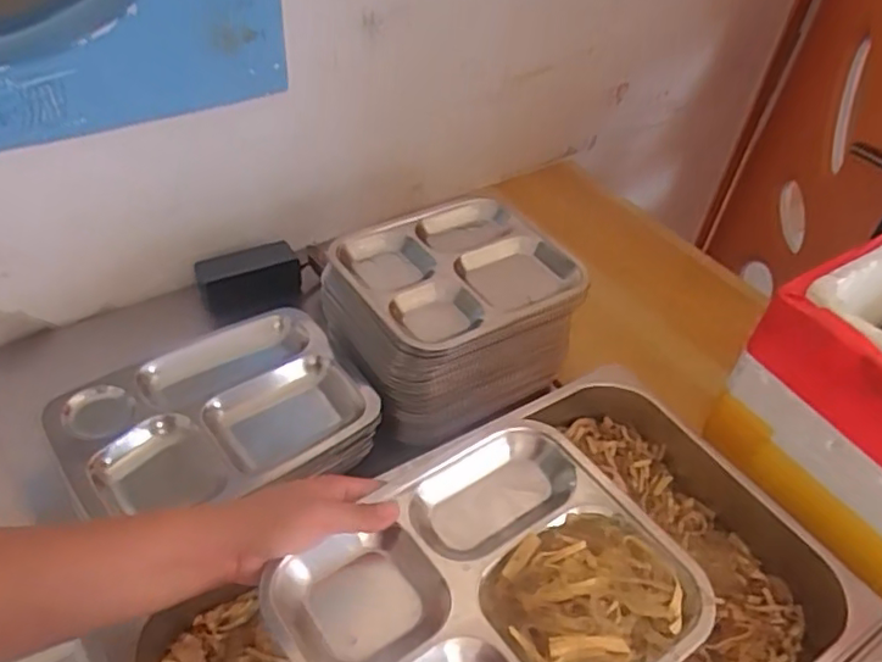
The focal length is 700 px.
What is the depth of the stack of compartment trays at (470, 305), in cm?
82.7
